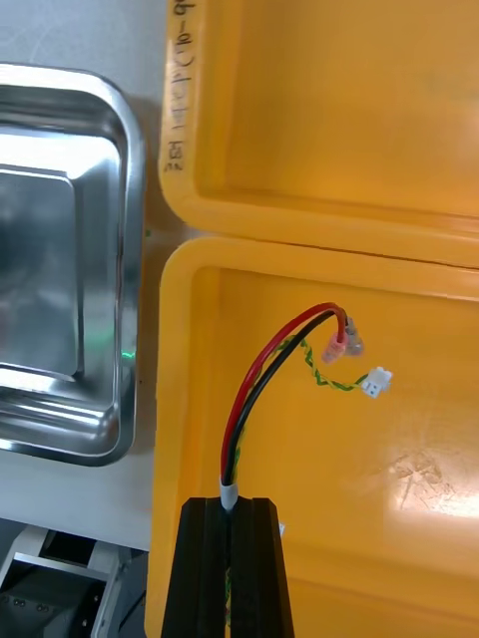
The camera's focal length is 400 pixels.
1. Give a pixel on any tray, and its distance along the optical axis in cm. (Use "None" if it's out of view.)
60,248, 27 centimetres
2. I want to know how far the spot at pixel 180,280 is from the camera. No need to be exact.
20 centimetres
